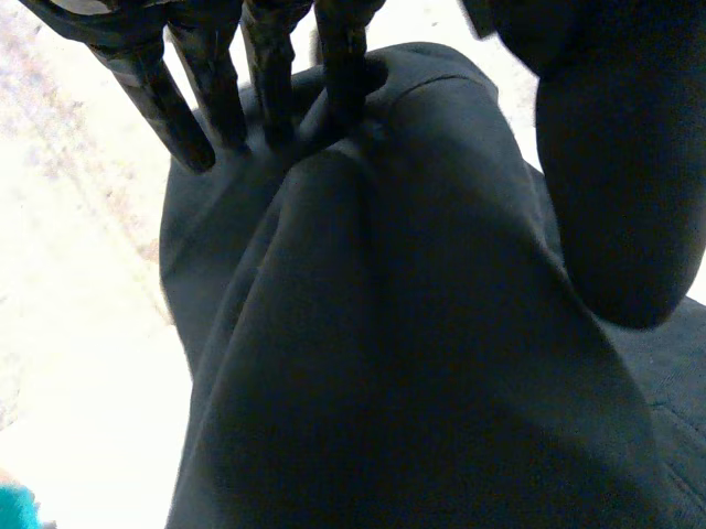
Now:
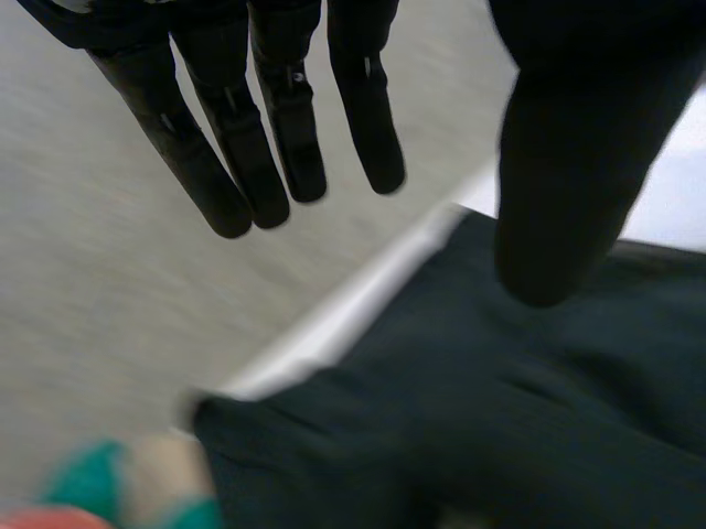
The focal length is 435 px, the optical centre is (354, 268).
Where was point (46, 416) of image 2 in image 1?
out of view
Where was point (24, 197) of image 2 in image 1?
out of view
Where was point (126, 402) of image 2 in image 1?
out of view
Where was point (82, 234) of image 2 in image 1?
out of view
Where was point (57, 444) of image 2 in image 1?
out of view
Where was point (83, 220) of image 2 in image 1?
out of view
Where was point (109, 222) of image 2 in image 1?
out of view
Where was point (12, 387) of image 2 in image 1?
out of view
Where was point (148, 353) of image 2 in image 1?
out of view
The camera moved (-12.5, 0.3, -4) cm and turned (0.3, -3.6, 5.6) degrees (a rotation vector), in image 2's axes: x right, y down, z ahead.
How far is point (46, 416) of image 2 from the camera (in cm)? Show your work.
In image 1: out of view, so can't triangulate
Depth by eye ≈ 55.0 cm
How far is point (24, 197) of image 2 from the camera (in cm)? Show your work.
In image 1: out of view, so can't triangulate
Depth by eye ≈ 53.2 cm
